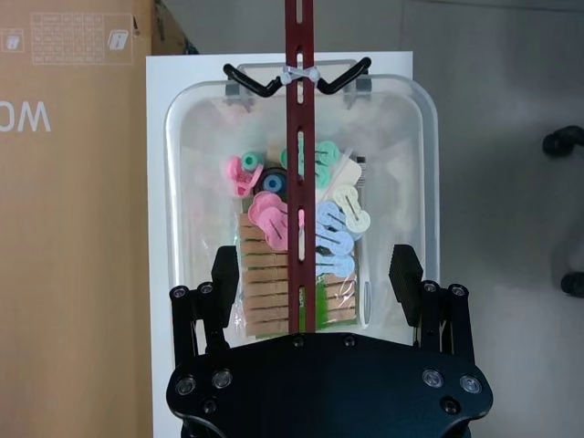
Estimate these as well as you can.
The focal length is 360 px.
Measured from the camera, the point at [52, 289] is 46 cm away.
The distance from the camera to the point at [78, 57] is 44 cm.
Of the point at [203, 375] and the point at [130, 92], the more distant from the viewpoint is the point at [130, 92].
